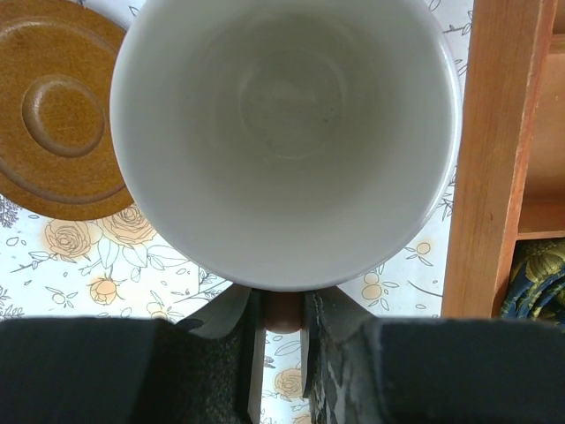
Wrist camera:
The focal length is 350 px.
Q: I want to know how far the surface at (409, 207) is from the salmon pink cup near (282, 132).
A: 7.1 cm
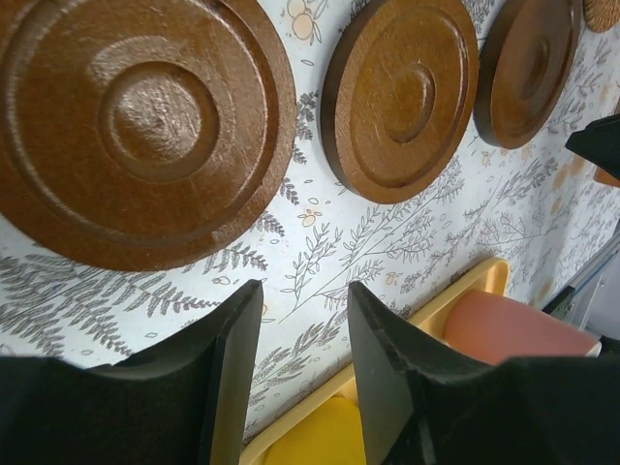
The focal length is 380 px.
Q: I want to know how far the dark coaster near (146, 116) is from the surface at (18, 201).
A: 4.6 cm
